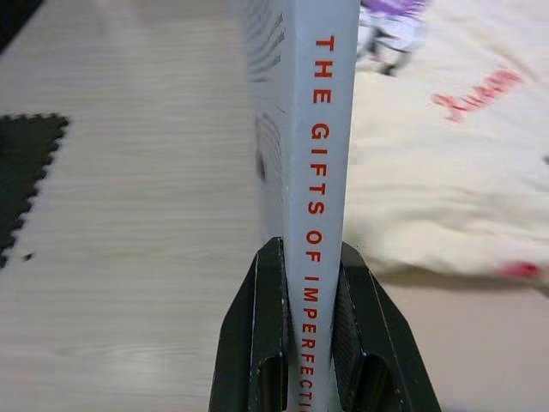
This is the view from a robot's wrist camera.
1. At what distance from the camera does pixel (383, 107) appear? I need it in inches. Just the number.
16.0
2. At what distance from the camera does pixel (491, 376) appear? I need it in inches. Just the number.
11.8
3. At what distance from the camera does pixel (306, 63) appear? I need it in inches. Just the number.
2.6
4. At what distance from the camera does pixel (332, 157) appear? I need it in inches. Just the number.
2.7
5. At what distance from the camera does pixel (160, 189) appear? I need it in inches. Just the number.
38.0
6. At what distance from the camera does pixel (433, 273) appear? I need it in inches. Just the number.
13.2
